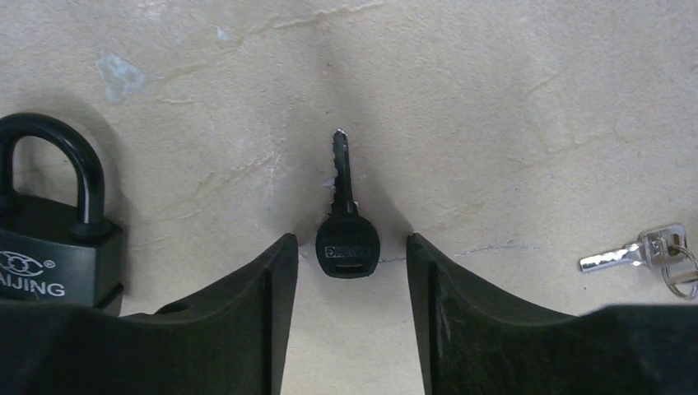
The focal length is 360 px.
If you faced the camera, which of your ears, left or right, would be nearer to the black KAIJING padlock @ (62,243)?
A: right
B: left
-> A: right
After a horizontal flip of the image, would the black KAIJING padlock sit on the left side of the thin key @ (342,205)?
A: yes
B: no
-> B: no
